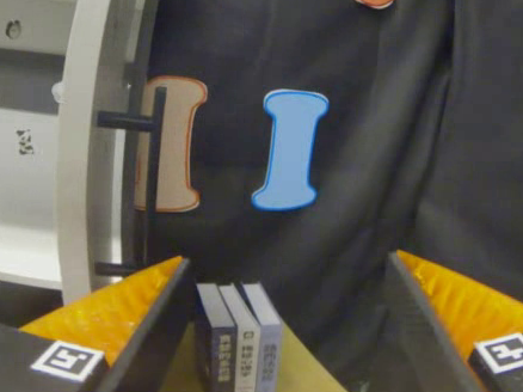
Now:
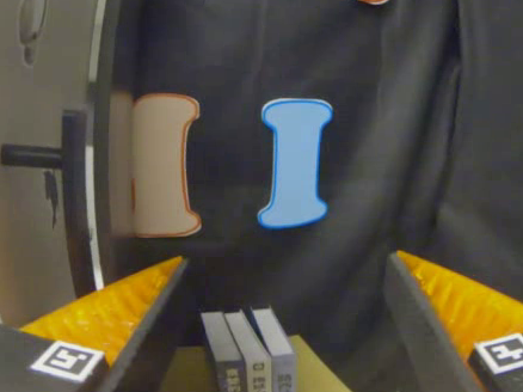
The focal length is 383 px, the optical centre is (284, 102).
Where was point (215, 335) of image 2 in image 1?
[211, 305]
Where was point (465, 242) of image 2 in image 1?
[442, 237]
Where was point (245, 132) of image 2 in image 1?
[247, 118]
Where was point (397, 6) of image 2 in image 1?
[396, 11]
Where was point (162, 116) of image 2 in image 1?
[172, 99]
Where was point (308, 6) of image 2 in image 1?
[314, 5]
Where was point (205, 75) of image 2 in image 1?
[214, 62]
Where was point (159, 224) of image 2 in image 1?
[161, 198]
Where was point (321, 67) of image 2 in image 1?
[321, 63]
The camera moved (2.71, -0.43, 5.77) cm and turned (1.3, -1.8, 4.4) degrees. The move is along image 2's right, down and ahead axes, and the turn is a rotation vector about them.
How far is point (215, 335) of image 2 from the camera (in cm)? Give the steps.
In image 1: (211, 305)
Lens distortion: too large to triangulate
Depth: about 44.0 cm
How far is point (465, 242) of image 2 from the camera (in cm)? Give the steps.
In image 1: (442, 237)
Lens distortion: too large to triangulate
Depth: about 76.9 cm
